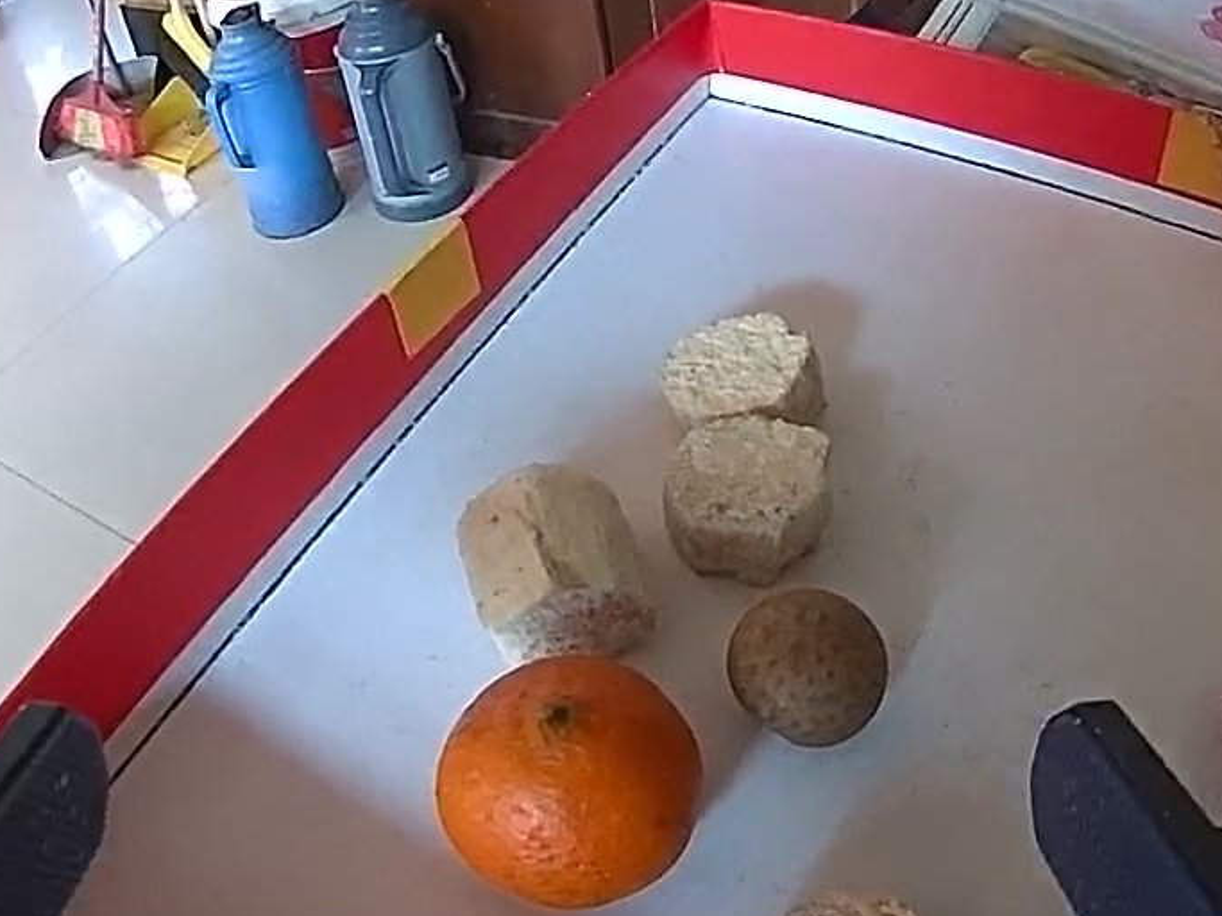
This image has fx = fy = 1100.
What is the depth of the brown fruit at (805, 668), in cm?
15.1
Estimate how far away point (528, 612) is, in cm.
15.0
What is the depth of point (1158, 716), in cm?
14.6
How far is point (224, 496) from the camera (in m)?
0.170
